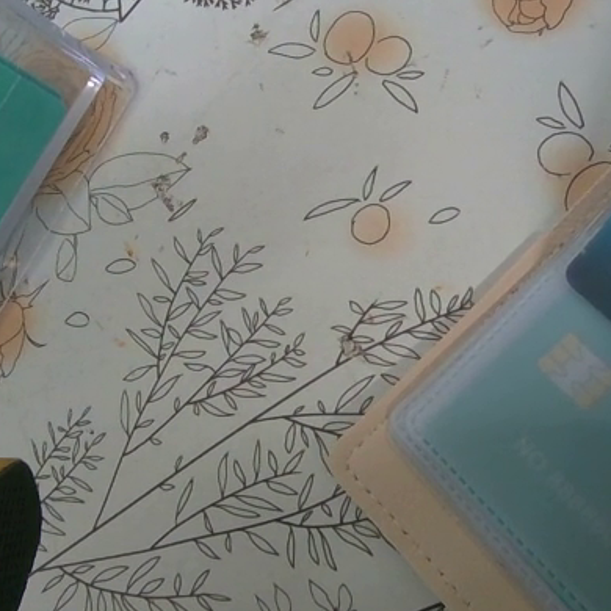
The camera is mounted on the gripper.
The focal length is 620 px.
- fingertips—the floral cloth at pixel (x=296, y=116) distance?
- 7.7 cm, roughly.
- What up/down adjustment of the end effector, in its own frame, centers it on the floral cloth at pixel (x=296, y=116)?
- It's 4.2 cm up in the gripper's frame.
